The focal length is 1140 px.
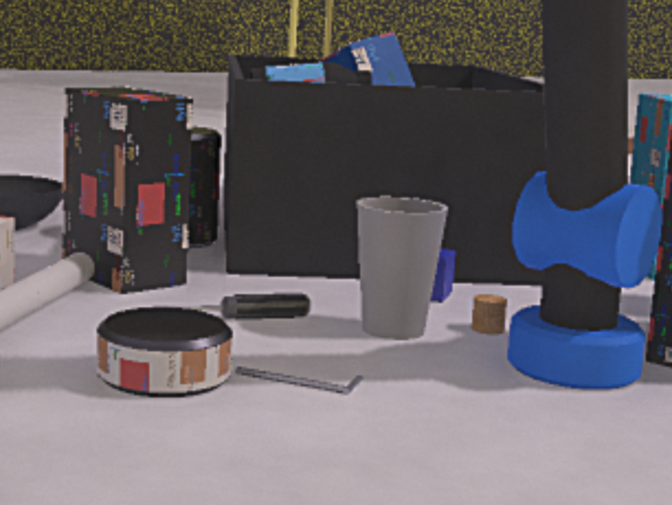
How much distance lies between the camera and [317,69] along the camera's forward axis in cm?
114.8

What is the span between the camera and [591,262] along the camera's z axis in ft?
2.42

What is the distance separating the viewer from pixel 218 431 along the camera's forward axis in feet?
2.09

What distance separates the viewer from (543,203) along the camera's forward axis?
0.76 m

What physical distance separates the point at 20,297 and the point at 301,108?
0.30 meters

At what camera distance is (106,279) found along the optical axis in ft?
3.00

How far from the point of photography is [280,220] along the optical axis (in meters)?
0.98

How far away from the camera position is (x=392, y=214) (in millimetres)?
803

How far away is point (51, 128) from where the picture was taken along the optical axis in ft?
6.30

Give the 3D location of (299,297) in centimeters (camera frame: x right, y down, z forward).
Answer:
(-2.8, 3.4, 86.5)

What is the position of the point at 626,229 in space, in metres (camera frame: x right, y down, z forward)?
(0.182, -0.015, 0.732)
